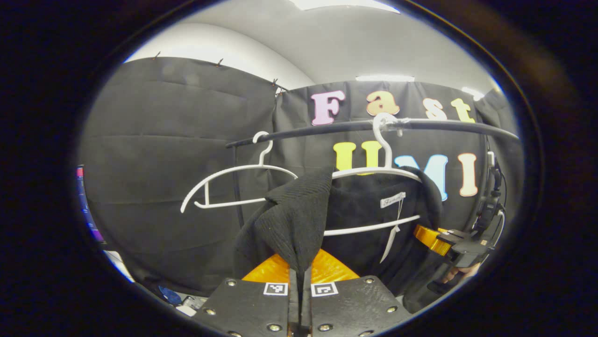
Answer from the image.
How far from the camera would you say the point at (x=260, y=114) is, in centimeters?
Approximately 116.0cm.
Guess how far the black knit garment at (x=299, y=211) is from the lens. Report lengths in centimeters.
It's 13.0cm away.
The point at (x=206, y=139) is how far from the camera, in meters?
Its depth is about 0.782m.
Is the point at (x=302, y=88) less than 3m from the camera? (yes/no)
Yes
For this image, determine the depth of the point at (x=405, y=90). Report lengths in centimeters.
The depth is 71.0cm.
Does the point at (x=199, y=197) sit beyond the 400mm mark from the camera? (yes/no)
Yes
